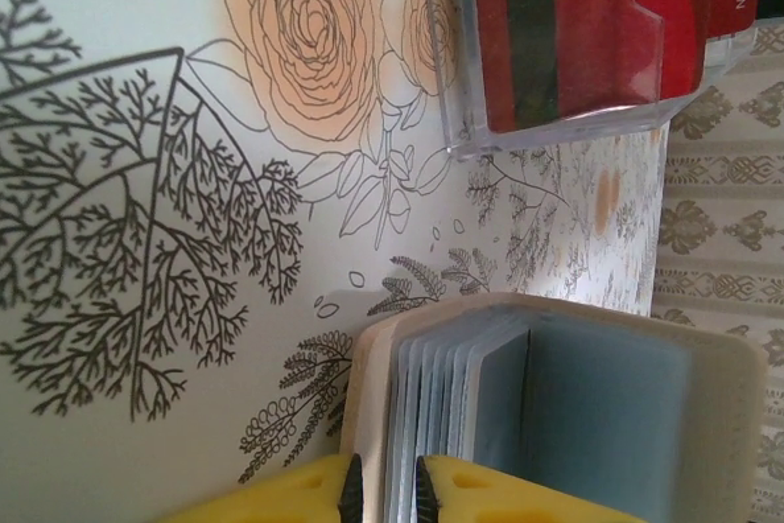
Up or down in image to aim the jaws at the credit cards @ (562, 37) ... Up.
the card holder @ (615, 420) offset left or right of the gripper ... Right by 5.4cm.
hand lateral shift for the credit cards @ (562, 37) ... Right by 3.9cm.
depth at the credit cards @ (562, 37) ... 11.6cm.
